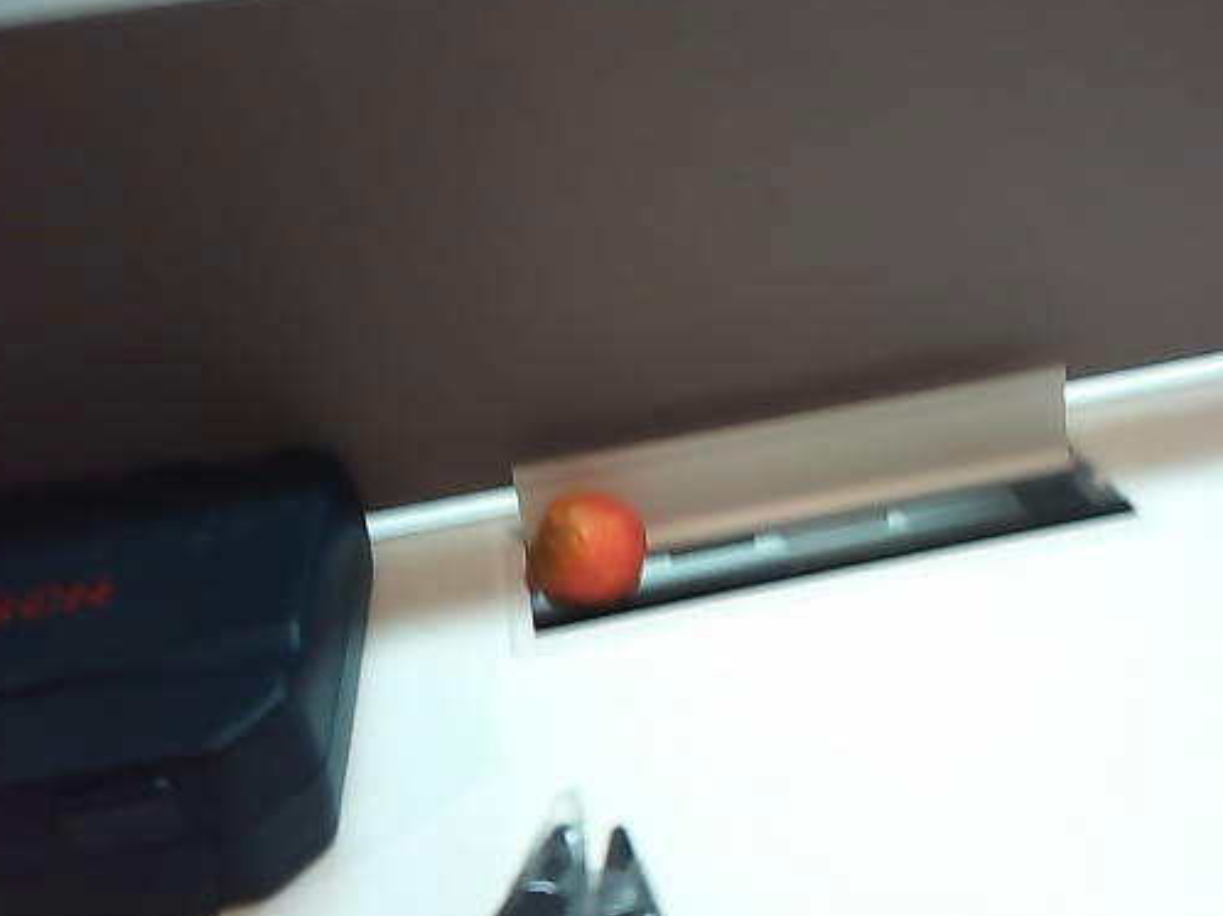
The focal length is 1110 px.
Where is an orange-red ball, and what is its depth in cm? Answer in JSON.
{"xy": [588, 546], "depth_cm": 64.4}
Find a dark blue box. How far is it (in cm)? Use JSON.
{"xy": [111, 693], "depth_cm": 48.7}
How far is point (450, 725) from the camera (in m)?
0.580
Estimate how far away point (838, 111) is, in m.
0.655
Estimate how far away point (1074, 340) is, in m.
0.766
